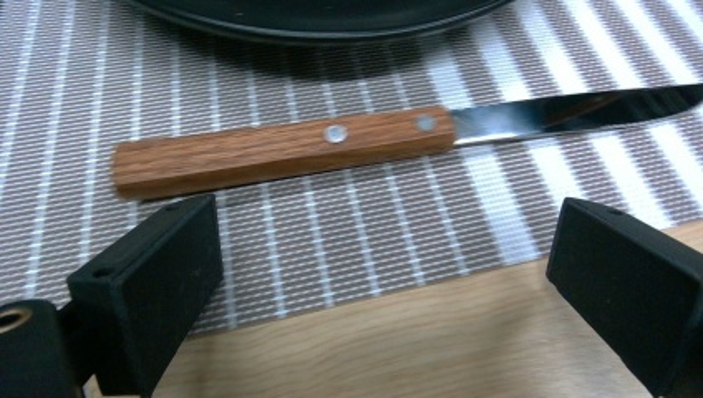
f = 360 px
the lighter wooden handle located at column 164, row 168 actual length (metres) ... 0.097
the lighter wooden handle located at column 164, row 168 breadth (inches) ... 0.6
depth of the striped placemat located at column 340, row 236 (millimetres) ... 104
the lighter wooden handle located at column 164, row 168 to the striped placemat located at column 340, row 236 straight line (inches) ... 2.0
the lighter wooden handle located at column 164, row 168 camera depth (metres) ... 0.098
